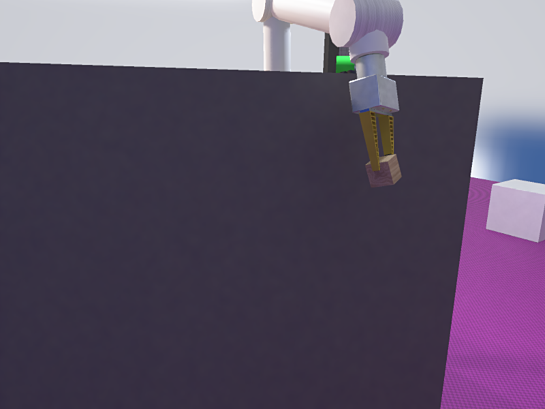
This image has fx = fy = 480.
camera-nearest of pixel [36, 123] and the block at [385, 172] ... Pixel [36, 123]
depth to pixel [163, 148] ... 77.6 cm
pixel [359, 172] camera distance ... 109.0 cm
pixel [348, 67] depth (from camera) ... 153.7 cm
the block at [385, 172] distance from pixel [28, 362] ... 66.8 cm
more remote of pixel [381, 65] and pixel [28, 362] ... Pixel [381, 65]
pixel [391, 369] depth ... 136.0 cm
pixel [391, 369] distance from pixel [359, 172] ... 62.2 cm
